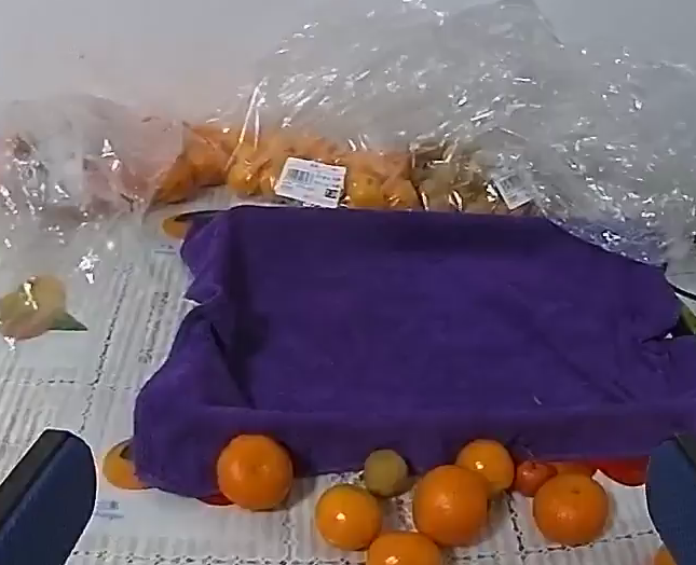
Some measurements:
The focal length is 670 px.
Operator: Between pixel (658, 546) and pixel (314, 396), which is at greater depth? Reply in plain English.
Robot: Of pixel (658, 546) and pixel (314, 396), the more distant from the viewpoint is pixel (314, 396).
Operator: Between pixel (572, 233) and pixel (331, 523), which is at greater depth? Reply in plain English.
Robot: Of pixel (572, 233) and pixel (331, 523), the more distant from the viewpoint is pixel (572, 233).
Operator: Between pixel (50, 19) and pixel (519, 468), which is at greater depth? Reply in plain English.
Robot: Of pixel (50, 19) and pixel (519, 468), the more distant from the viewpoint is pixel (50, 19).
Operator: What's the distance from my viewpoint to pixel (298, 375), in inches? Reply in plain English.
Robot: The estimated depth of pixel (298, 375) from the camera is 16.5 in.
